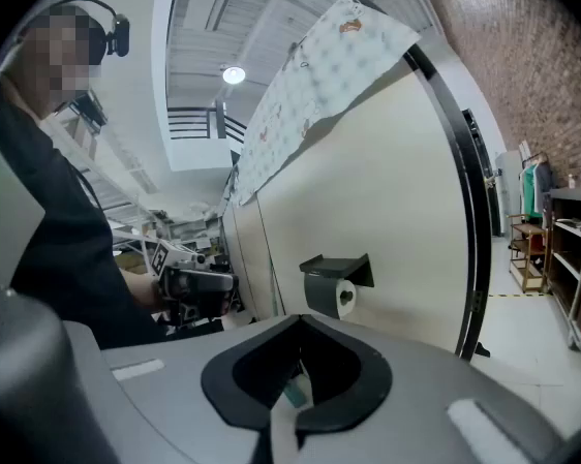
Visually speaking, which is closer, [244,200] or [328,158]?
[328,158]

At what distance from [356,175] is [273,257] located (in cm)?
67.3

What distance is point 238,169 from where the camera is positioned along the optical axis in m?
1.215

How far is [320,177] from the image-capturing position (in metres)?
0.450

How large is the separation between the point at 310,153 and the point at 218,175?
112.94 inches

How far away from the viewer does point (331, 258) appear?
0.464m

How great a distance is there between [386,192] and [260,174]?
25.69 inches

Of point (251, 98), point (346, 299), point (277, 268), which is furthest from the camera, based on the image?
point (251, 98)

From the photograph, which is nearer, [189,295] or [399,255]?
[189,295]

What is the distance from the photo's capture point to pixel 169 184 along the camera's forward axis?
2476 millimetres

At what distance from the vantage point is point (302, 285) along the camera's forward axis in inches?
26.38

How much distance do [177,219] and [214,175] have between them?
47.98 inches

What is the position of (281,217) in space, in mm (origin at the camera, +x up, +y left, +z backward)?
(66, 40, -711)

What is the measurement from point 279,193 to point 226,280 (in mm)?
522

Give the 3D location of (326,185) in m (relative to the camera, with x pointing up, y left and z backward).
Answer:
(0.137, -0.103, -0.439)

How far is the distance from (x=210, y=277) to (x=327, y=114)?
441mm

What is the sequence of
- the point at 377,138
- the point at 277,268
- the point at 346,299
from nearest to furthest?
the point at 377,138
the point at 346,299
the point at 277,268

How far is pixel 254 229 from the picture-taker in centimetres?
113.3

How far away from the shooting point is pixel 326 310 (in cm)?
36.1

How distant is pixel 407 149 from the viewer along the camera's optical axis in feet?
0.762

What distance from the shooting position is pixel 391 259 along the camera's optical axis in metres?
0.306

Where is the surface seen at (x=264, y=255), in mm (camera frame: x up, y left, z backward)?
(-162, 181, -1052)

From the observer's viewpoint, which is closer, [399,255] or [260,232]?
[399,255]
